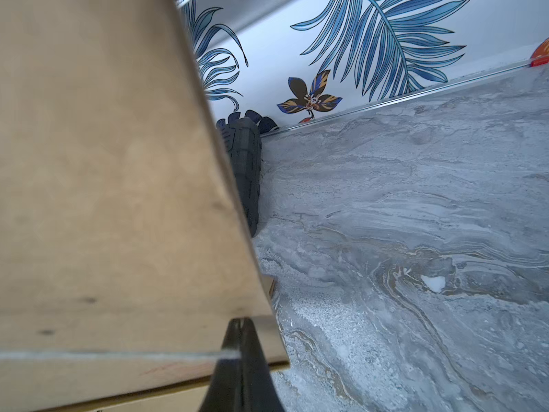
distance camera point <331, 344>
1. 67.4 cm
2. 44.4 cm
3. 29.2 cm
3
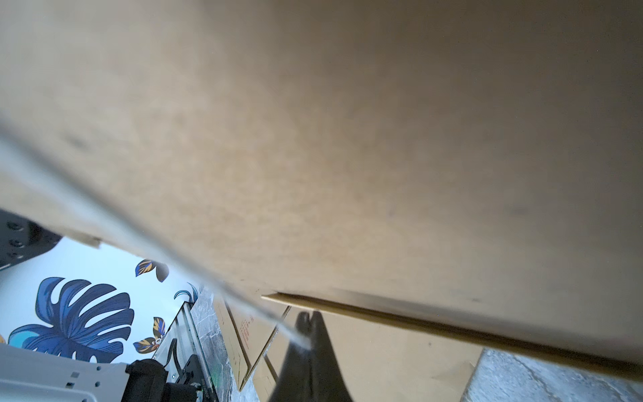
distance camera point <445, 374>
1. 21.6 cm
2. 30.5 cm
1
